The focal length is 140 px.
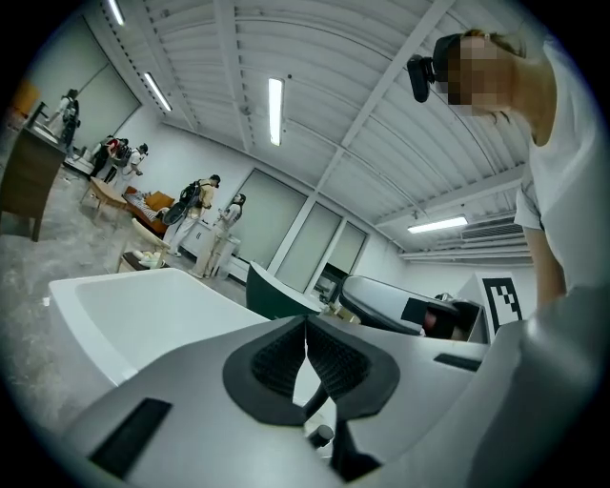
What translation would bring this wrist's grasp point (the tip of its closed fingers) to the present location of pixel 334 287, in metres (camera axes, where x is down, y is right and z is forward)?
(1.051, 0.751, 3.492)

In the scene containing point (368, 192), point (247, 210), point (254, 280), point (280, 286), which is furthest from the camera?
point (247, 210)

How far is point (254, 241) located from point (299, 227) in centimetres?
110.6

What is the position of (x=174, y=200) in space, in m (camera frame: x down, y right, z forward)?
(-1.083, -3.171, 2.735)

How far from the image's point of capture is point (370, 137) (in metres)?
1.615

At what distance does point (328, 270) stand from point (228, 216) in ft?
8.400

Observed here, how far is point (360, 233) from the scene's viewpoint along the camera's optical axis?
366.6cm

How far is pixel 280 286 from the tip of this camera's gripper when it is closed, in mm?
2143

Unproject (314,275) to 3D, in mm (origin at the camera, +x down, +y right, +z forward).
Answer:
(727, 217, 3298)

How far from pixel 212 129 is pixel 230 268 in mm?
3711

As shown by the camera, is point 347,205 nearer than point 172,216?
No

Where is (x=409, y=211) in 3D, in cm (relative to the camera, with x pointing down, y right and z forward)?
(-64.5, 199.7, 236.2)

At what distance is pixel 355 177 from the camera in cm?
253.3

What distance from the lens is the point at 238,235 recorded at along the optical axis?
3.148 m

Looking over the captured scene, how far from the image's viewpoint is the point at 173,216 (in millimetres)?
2006

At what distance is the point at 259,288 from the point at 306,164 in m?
2.629

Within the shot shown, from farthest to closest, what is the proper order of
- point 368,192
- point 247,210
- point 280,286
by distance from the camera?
point 247,210
point 368,192
point 280,286

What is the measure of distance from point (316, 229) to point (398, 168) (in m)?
2.139

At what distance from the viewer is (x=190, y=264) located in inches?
88.02

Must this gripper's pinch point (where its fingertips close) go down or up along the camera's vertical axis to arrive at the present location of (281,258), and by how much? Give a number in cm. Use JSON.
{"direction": "down", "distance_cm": 25.9}

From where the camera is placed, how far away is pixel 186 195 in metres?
2.038

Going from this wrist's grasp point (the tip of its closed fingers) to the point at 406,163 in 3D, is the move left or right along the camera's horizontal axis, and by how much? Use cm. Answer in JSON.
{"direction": "right", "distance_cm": 145.5}

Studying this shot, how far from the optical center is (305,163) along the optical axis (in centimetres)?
285.5

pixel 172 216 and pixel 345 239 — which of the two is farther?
pixel 345 239

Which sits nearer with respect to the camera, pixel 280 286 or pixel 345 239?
pixel 280 286

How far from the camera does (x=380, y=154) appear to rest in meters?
1.785

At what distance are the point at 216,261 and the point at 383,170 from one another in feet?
11.026
